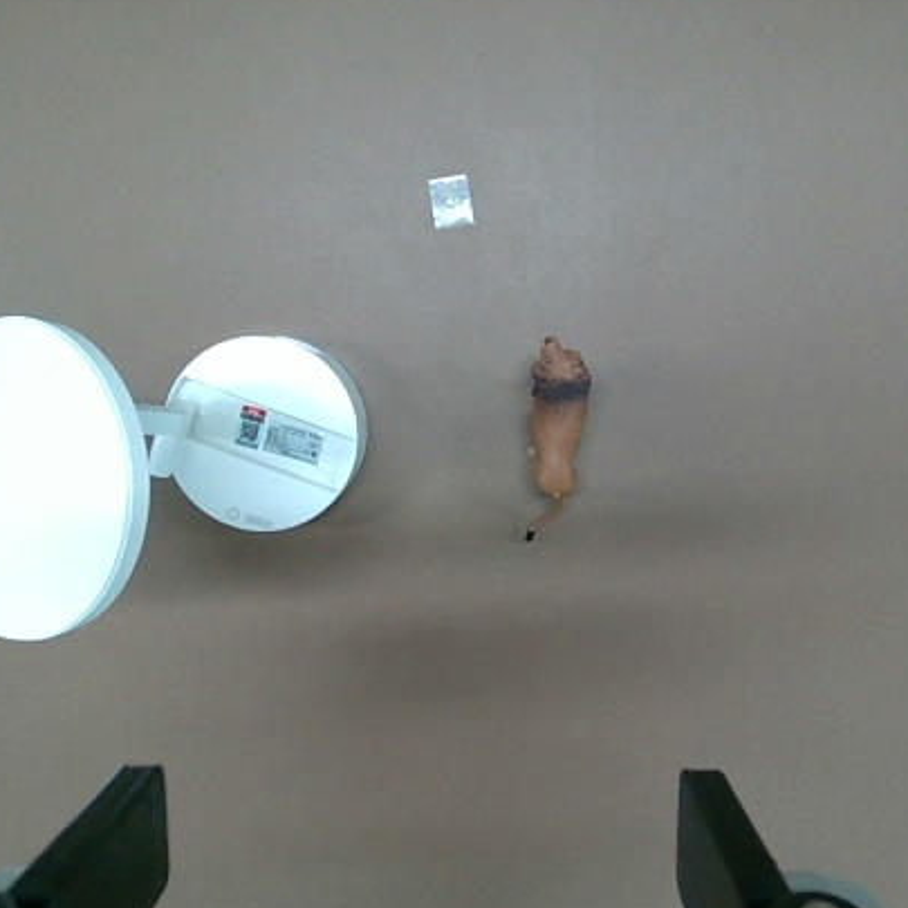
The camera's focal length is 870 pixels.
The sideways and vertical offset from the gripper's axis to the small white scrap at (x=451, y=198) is 8mm to the left and 188mm up.
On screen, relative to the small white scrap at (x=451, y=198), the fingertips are lower.
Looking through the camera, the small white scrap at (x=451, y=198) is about 527mm away.
